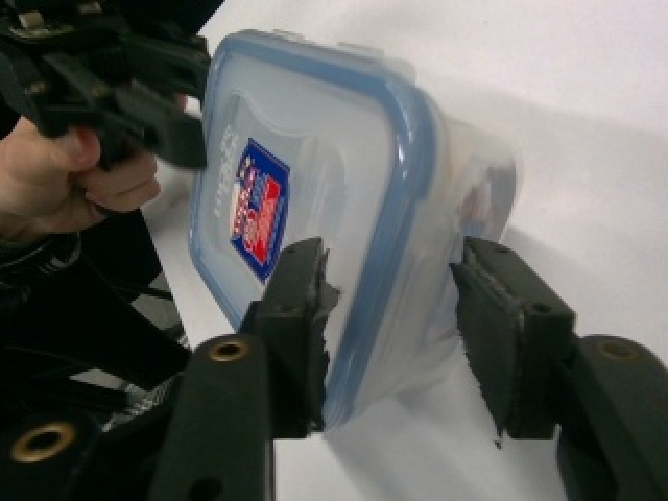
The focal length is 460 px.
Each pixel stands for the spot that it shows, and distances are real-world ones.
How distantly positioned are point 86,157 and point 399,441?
0.636ft

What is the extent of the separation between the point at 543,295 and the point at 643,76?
0.390ft

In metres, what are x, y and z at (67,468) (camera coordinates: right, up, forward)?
(-0.029, -0.023, 0.050)

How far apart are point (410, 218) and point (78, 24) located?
0.717 feet

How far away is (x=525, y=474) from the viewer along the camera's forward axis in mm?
118

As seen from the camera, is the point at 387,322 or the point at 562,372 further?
the point at 387,322

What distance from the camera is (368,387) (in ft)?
0.334

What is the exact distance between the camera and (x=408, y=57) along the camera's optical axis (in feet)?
0.750

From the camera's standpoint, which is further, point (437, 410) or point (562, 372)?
point (437, 410)

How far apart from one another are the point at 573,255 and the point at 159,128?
0.153 metres

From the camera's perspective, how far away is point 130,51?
22.7 centimetres

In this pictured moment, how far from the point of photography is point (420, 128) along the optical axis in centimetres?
9.2

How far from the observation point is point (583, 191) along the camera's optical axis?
14.2 cm

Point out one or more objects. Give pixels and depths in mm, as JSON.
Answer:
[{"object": "box", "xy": [330, 157], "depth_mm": 115}]

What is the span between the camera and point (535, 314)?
0.223 ft

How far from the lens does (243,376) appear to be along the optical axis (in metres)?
0.062

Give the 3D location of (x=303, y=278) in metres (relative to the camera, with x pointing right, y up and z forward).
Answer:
(-0.005, -0.005, 0.083)

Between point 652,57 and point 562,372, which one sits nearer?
point 562,372
